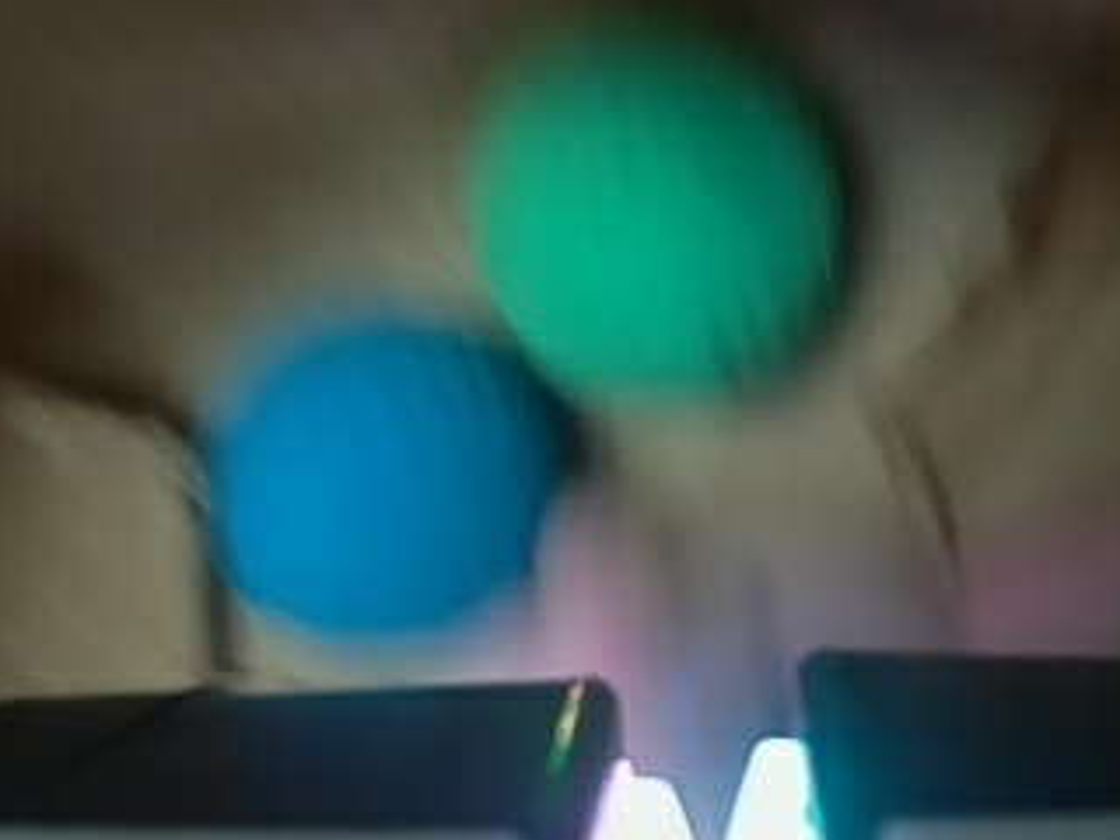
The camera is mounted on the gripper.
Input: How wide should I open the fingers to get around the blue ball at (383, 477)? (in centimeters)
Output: Roughly 4cm
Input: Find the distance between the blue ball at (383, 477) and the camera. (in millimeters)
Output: Roughly 121mm
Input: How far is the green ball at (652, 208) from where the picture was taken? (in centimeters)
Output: Roughly 11cm
